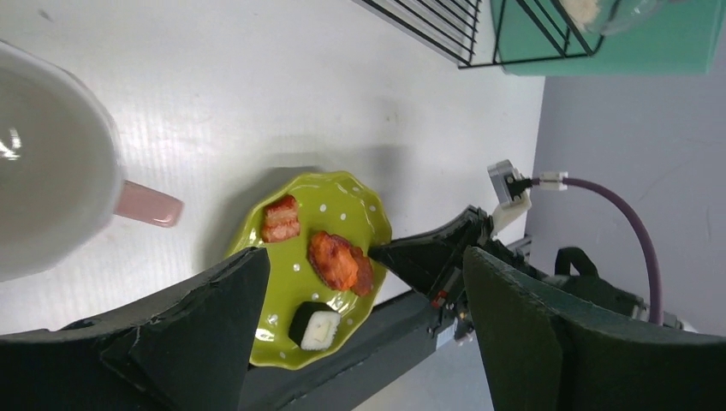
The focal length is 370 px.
side shift to align with the sushi roll (inches)	1.9 left
TCP to the sushi roll along tool axis (inches)	2.5
the green dotted plate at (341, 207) forward separation from the jaw tips along the gripper's pointing direction (inches)	6.2
